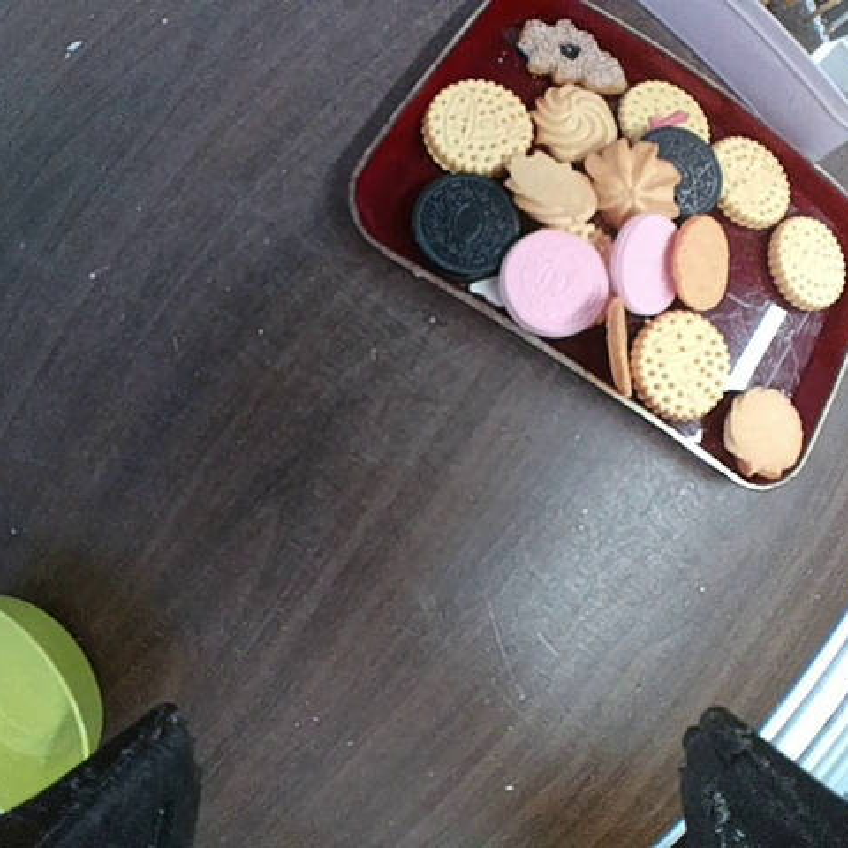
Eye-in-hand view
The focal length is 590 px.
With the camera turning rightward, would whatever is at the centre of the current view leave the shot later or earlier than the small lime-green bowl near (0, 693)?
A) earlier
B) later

B

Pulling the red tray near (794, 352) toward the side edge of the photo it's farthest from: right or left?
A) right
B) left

B

